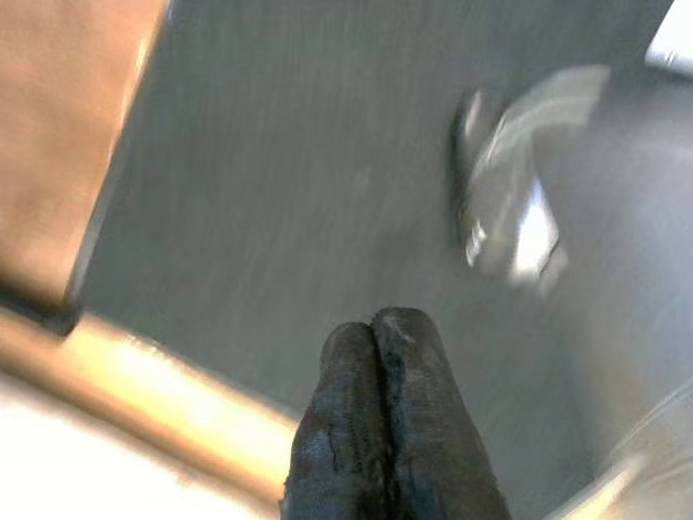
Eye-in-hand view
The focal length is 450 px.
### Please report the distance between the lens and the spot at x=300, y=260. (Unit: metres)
0.623

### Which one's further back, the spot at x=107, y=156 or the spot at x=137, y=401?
spot at x=137, y=401

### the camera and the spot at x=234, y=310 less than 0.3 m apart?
nope

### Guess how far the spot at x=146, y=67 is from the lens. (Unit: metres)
0.569

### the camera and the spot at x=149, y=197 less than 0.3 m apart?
nope

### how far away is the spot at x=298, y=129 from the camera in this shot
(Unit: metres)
0.565

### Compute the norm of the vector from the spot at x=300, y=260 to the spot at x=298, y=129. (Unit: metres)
0.175

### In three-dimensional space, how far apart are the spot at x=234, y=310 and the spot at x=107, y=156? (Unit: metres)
0.278

